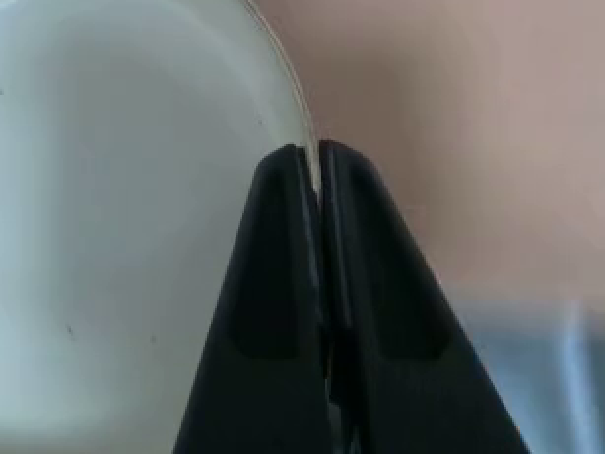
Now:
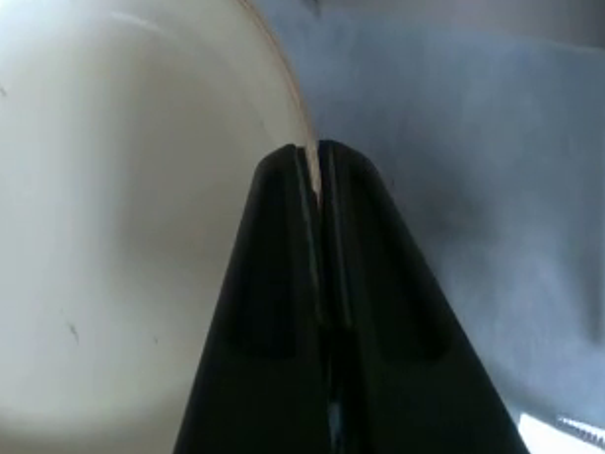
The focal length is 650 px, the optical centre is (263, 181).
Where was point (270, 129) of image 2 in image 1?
moved
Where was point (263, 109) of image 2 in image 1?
moved
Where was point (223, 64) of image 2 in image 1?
moved
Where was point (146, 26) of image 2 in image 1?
moved
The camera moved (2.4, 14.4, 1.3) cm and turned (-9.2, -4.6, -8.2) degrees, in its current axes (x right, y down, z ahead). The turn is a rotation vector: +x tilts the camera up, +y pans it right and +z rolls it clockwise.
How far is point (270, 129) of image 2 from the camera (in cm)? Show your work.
Match in image 1: it moved, so can't triangulate
Depth ≈ 14.2 cm
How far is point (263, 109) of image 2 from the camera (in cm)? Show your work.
Match in image 1: it moved, so can't triangulate
Depth ≈ 14.3 cm
